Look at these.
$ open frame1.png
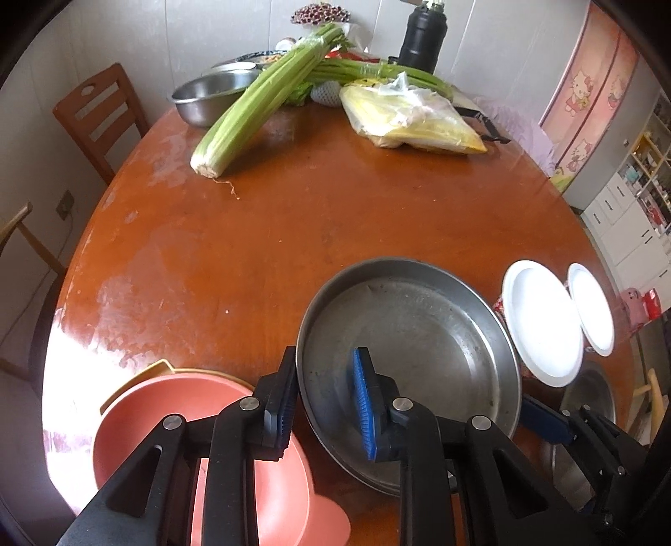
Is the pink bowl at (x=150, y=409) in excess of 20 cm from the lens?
No

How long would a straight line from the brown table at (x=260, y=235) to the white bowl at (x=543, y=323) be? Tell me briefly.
Close to 28.2 cm.

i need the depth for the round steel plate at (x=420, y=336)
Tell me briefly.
About 15.0 cm.

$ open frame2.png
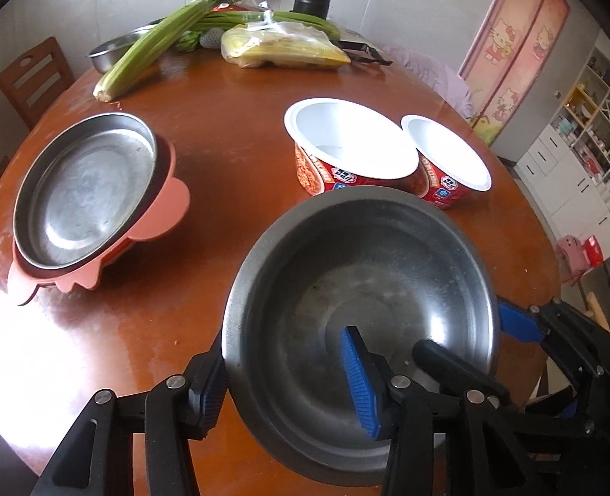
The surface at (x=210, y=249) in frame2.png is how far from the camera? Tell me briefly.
About 16.8 cm.

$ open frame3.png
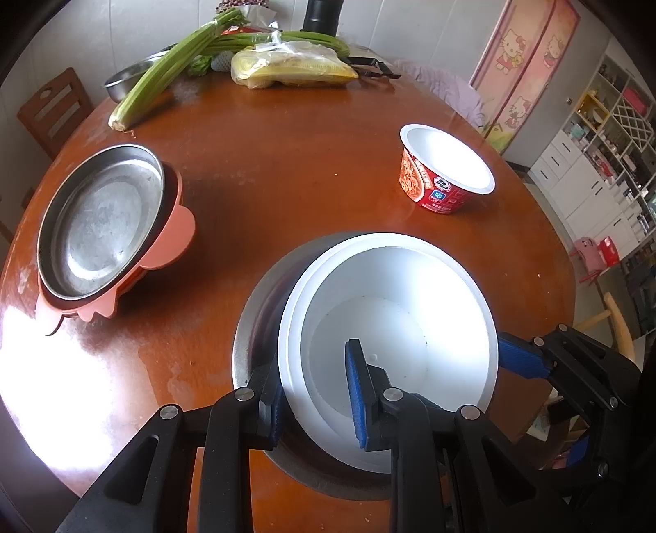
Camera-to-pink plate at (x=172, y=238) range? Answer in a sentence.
The camera is 13.2 cm from the pink plate at (x=172, y=238).

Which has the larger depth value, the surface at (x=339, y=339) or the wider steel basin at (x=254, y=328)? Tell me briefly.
The surface at (x=339, y=339), I'd say.

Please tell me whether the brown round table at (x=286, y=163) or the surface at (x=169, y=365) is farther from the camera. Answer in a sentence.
The brown round table at (x=286, y=163) lies farther out.

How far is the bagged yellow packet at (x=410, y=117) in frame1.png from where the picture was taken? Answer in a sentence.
The camera is 26.4 cm from the bagged yellow packet at (x=410, y=117) in frame1.png.

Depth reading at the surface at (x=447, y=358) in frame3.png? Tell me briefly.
Roughly 13.0 cm from the viewpoint.

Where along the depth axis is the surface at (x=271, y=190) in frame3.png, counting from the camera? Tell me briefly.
21.3 cm from the camera.

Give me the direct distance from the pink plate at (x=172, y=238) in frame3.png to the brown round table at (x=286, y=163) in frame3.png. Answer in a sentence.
That's roughly 14.7 cm.

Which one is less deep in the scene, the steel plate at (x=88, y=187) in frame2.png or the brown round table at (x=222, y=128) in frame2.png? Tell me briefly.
Going with the steel plate.

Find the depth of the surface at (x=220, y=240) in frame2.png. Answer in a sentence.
It's about 17.4 cm away.

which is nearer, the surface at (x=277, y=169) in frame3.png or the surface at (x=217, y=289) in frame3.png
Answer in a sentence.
The surface at (x=217, y=289) in frame3.png is nearer the lens.

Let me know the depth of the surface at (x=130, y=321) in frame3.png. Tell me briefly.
14.0 cm, roughly.

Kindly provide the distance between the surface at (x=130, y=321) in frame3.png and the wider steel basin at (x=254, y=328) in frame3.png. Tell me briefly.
Close to 11.1 cm.

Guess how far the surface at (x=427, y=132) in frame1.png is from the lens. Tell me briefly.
Looks like 28.6 cm.

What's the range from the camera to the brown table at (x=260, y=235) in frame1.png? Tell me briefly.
About 22.1 cm from the camera.

